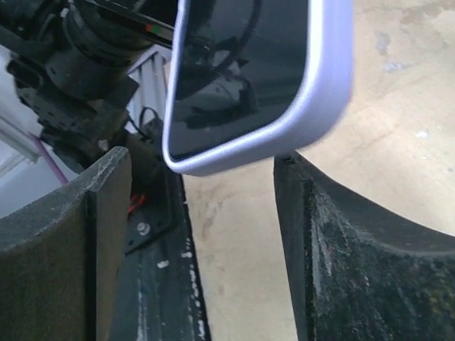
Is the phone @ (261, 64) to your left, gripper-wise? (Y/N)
N

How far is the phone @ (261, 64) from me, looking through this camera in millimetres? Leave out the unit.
105

